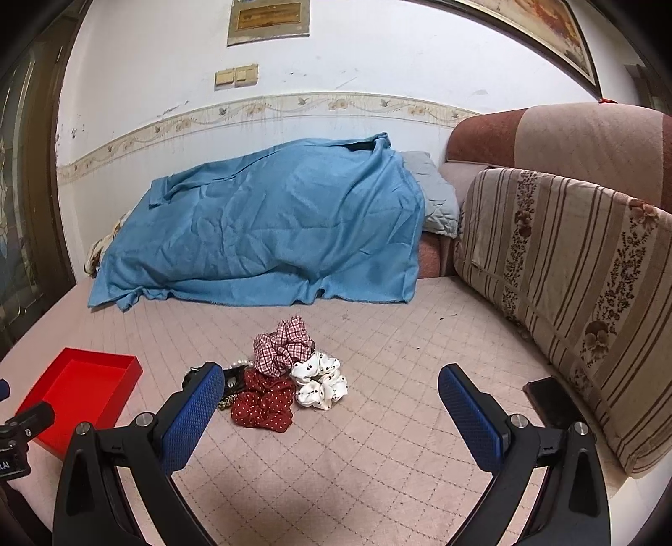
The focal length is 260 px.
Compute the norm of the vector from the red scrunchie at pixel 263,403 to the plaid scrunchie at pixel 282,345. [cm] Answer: 9 cm.
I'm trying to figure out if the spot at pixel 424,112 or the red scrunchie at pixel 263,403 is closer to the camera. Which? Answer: The red scrunchie at pixel 263,403.
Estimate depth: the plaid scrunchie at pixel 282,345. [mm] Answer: 354 mm.
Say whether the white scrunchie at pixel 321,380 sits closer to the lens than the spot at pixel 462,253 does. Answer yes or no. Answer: Yes.
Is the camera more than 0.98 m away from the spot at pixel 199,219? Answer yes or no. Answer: No.
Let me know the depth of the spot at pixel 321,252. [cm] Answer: 61 cm.
